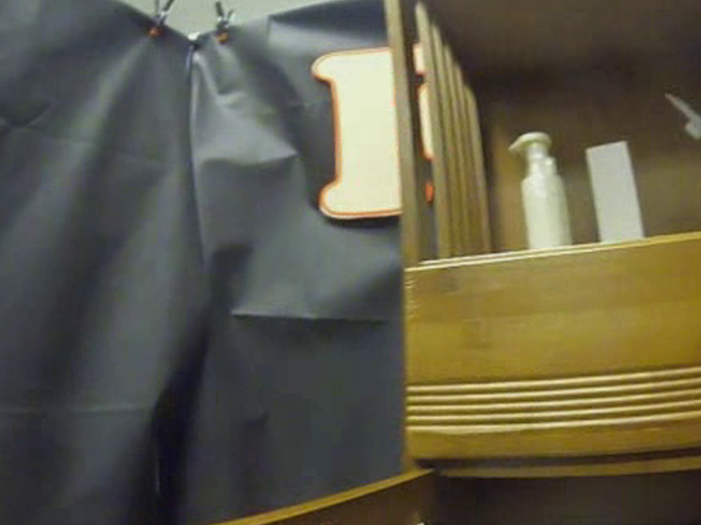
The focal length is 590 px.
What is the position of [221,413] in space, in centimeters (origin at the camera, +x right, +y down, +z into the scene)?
(-20.5, 27.9, 89.0)

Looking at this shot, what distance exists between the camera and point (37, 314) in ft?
2.193

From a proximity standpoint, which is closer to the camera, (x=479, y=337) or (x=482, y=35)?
(x=479, y=337)

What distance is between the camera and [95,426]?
71.2 cm

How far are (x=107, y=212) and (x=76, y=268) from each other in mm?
123

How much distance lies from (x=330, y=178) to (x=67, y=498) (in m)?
0.686

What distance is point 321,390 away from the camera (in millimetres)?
855

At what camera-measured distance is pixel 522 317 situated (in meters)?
0.358

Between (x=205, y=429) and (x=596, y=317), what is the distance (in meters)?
0.715

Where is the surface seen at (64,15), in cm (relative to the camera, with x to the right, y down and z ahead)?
(-46.9, -47.5, 80.3)

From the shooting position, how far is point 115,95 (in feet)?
2.887

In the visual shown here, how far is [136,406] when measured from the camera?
2.533 feet

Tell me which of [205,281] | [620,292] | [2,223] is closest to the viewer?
[620,292]

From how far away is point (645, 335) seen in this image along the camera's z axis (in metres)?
0.318

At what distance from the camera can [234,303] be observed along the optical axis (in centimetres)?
93.3

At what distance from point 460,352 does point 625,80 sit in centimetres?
56.5

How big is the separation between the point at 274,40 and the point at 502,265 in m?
0.861

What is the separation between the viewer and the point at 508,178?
2.427 ft

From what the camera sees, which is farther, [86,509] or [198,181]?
[198,181]

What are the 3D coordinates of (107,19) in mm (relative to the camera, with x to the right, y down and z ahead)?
(-430, -505, 898)

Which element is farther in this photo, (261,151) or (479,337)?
(261,151)

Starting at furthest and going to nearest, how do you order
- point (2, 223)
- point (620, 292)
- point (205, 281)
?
point (205, 281), point (2, 223), point (620, 292)

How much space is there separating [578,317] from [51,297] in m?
0.639
